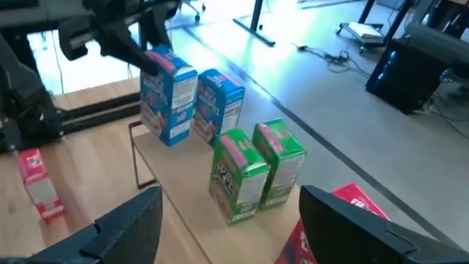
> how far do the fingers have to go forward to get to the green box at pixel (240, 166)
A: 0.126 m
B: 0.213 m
B
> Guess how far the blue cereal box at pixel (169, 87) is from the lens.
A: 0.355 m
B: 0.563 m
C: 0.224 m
A
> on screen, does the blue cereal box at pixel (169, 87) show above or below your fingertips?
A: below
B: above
B
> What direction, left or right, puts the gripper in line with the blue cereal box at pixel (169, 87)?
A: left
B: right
A
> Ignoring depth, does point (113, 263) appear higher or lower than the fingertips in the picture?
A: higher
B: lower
B
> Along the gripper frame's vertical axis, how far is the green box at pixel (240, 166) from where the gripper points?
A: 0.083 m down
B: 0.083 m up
A
